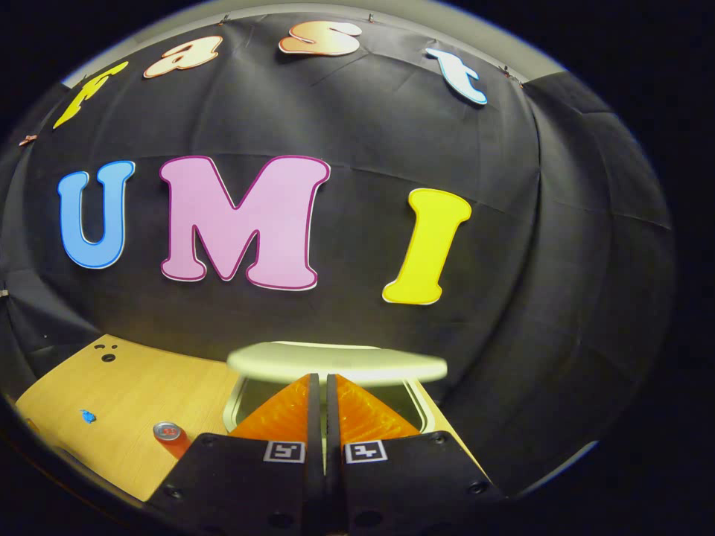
How far from the spot at (250, 304) is the spot at (386, 164)? (Unit: centimeters) Number only.
43.5
Would you say the spot at (250, 304) sits under 20 cm away from the camera? Return a boolean.
false
Is the spot at (262, 278) at a shallower depth than the spot at (172, 428)? Return a boolean.
false
distance the spot at (287, 336) and the spot at (172, 428)
(Unit: centimeters) Number only.
36.3
The spot at (287, 336) closer than the spot at (386, 164)? Return a boolean.
false
Estimate depth: the spot at (190, 374). (Unit: centimeters) Number only.
47.8
How far back from the lens is the spot at (439, 416)? (Unit: centimeters) Number only.
45.3
